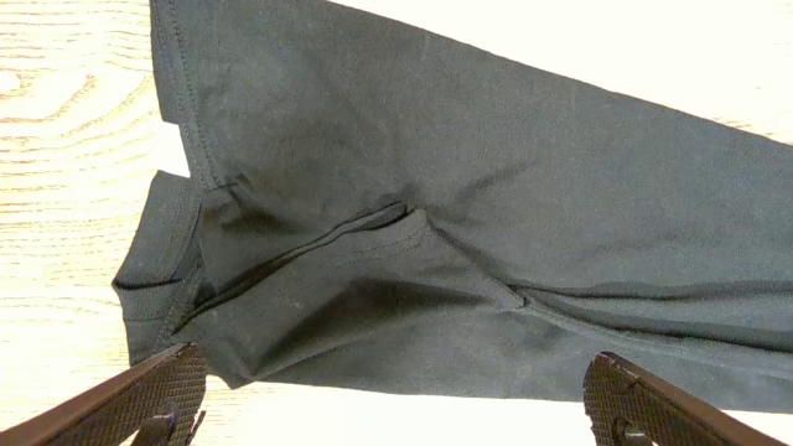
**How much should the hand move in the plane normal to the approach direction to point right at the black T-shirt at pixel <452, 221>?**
right 3.4 centimeters, then down 3.5 centimeters

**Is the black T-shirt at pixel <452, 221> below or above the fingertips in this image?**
above

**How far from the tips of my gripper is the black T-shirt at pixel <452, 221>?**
15.9 centimeters

